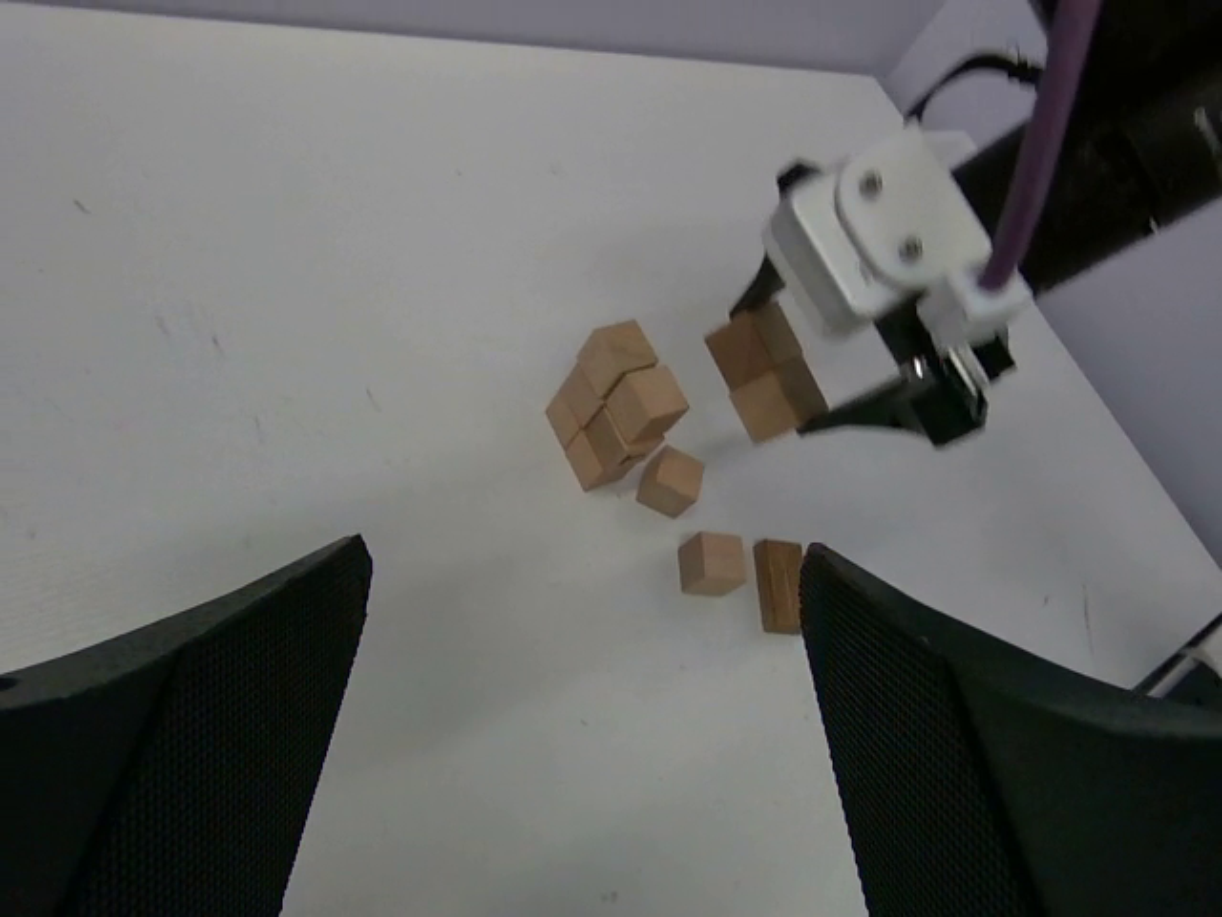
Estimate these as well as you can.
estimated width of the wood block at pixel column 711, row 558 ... 40 mm
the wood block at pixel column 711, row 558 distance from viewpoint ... 450 mm
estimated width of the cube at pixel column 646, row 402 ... 39 mm
